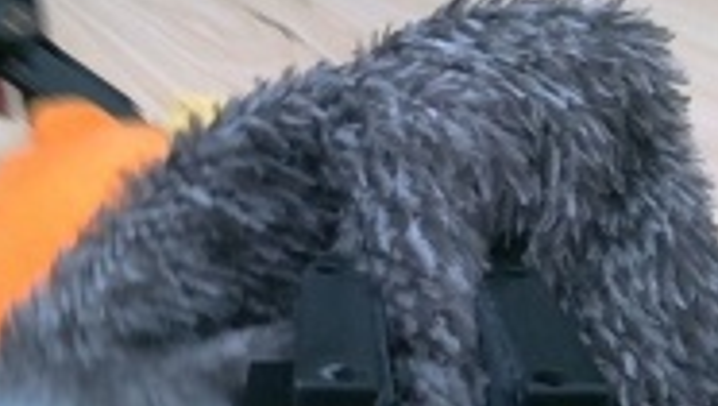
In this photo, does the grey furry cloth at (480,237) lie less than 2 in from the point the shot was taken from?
nope
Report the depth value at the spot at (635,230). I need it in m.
approximately 0.101 m
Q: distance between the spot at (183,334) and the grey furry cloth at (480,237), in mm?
approximately 34 mm
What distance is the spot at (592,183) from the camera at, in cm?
approximately 9.9 cm
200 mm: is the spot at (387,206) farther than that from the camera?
nope
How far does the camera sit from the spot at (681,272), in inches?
approximately 3.9 in
